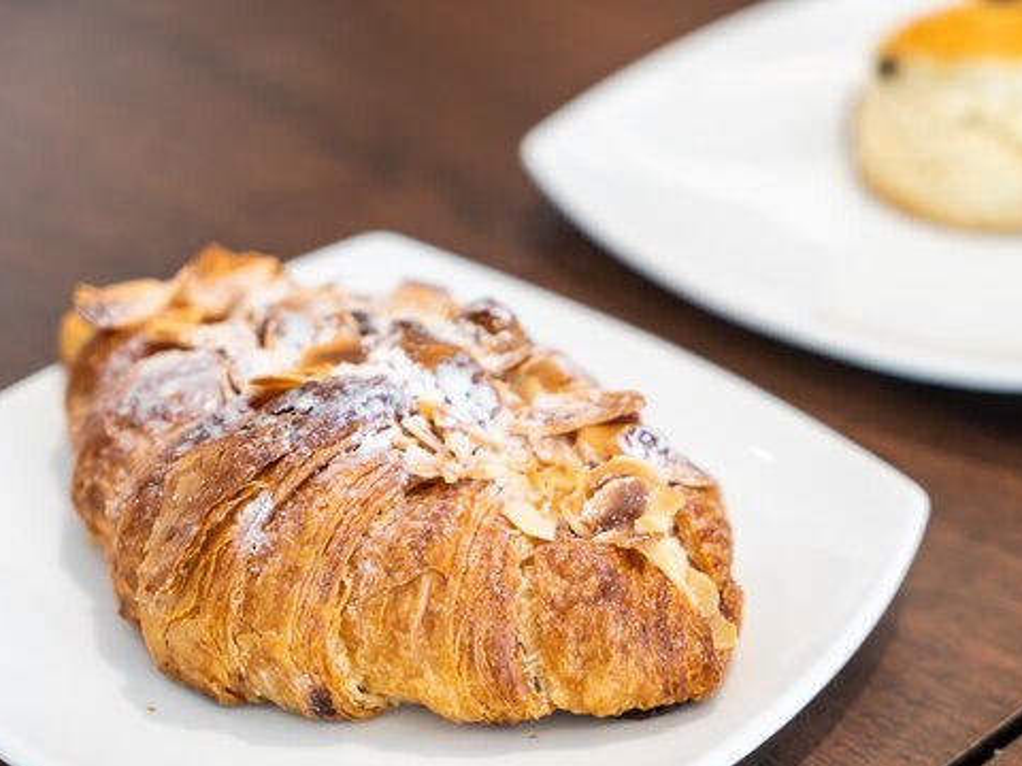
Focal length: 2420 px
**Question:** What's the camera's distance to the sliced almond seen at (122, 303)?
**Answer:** 50.9 centimeters

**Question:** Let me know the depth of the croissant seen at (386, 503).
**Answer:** 45.1 centimeters

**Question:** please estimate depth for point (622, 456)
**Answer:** 46.5 centimeters

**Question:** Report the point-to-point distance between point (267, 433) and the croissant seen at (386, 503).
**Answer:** 2.8 centimeters

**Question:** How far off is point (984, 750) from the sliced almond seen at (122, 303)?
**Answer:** 20.0 centimeters

